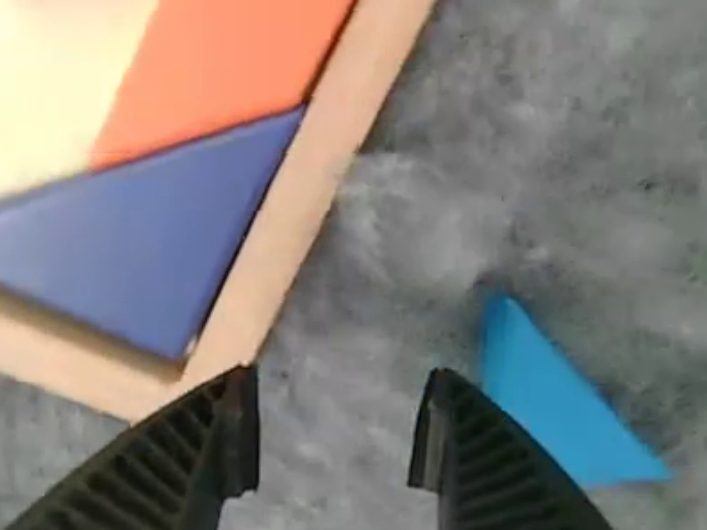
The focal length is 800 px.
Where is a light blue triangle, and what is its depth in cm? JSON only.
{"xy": [552, 400], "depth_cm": 14.1}
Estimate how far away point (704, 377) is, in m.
0.15
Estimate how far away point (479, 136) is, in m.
0.14
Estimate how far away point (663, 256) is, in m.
0.14
